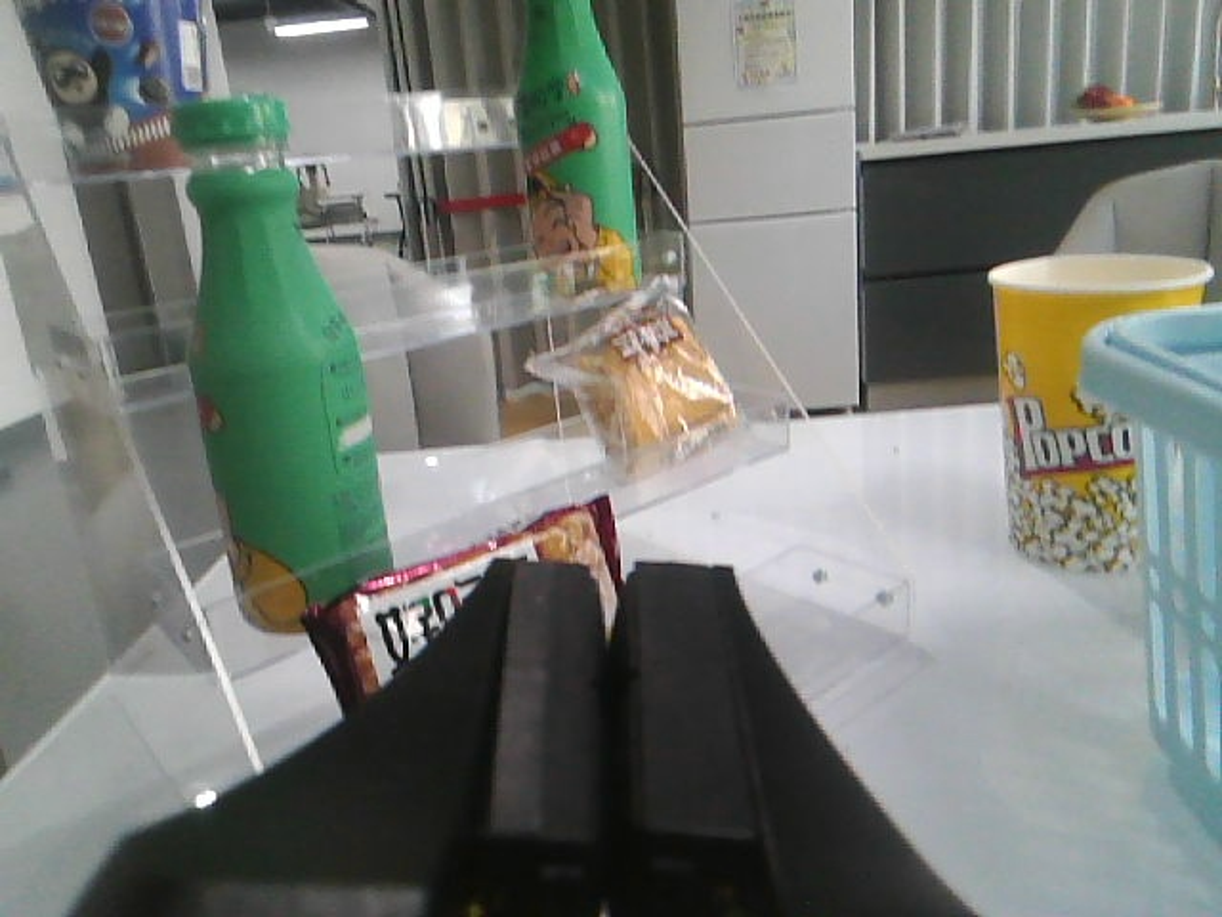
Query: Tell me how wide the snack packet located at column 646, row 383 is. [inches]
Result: The snack packet located at column 646, row 383: about 3.1 inches.
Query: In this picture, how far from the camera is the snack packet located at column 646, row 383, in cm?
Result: 51.1 centimeters.
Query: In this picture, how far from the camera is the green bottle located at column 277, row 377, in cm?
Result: It's roughly 36.3 centimeters from the lens.
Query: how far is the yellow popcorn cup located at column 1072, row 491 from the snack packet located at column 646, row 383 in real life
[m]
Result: About 0.263 meters, straight-line.
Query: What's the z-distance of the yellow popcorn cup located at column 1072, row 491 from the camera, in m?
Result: Depth: 0.555 meters.
